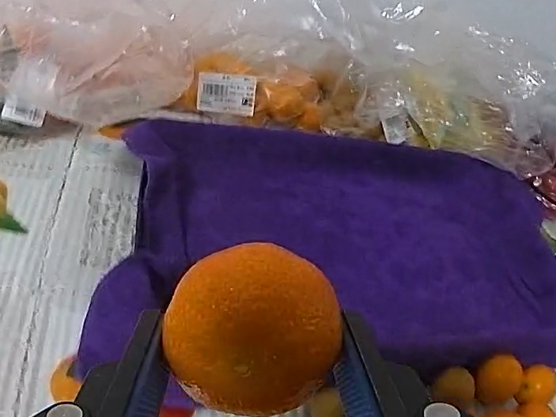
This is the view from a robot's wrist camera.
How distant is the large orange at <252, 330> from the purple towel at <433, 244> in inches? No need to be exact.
13
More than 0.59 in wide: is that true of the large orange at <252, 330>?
yes
